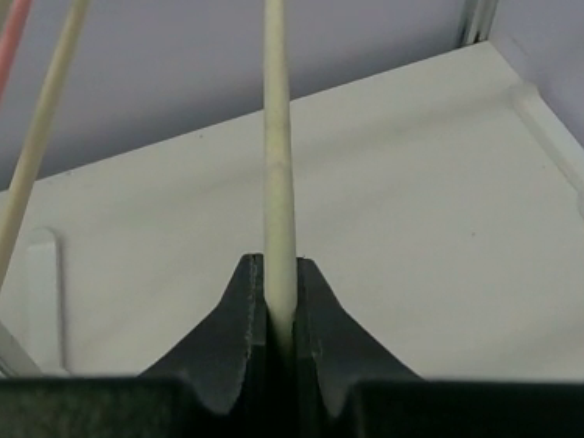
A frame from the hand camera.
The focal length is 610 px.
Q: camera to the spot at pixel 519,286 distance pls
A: Approx. 650 mm.
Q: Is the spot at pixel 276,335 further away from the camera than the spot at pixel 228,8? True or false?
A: False.
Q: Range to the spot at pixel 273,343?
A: Approx. 93 mm.
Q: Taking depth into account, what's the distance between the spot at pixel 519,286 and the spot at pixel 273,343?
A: Approx. 611 mm.
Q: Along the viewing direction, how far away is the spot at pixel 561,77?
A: Approx. 728 mm.
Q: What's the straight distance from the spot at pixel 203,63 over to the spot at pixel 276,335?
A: Approx. 671 mm.
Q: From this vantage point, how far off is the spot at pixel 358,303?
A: Approx. 645 mm.
